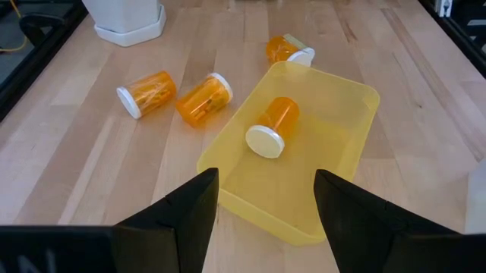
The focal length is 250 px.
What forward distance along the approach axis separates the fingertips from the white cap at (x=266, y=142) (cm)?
16.4 cm
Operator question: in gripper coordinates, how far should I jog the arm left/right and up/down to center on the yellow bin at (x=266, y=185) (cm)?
right 1.3 cm; down 8.8 cm
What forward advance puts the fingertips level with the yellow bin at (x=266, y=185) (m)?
0.147 m
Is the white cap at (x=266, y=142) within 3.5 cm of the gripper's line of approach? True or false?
false
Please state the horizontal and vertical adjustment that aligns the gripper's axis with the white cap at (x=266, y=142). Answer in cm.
right 1.3 cm; down 4.4 cm
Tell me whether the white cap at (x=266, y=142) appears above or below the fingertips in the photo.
above
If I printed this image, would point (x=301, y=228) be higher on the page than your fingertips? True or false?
false
